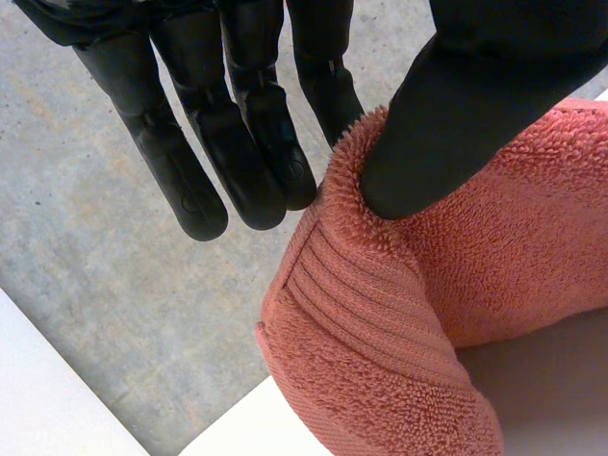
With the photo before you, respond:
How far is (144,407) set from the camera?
63.0cm

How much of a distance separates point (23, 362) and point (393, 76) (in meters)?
0.76

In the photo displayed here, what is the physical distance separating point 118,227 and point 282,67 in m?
0.40

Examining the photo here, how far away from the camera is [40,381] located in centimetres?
53.4

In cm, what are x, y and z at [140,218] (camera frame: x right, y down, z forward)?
(-27.4, -1.5, 63.3)

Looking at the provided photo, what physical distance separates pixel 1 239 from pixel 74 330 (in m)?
0.19

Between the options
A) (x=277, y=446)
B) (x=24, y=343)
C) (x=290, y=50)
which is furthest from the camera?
(x=290, y=50)

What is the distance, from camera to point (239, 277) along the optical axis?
2.157ft

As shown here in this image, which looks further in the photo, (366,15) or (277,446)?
(366,15)

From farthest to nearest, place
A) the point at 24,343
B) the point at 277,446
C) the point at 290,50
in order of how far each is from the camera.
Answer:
1. the point at 290,50
2. the point at 24,343
3. the point at 277,446

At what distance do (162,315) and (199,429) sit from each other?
0.21 metres

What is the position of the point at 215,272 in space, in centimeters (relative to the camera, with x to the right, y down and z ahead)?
(-15.4, 7.7, 65.1)

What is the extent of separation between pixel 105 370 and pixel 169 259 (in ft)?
0.70

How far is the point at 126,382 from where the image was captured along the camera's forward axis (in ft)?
2.06

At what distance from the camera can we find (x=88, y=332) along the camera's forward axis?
61.8cm

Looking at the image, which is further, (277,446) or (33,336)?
(33,336)

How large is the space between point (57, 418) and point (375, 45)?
30.95 inches

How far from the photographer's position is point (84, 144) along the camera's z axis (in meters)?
0.62

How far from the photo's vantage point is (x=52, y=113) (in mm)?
613

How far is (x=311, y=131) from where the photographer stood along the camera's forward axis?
2.233 feet

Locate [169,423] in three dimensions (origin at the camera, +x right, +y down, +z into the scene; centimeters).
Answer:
(-22.9, 33.4, 63.6)

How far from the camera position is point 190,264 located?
64.5 centimetres
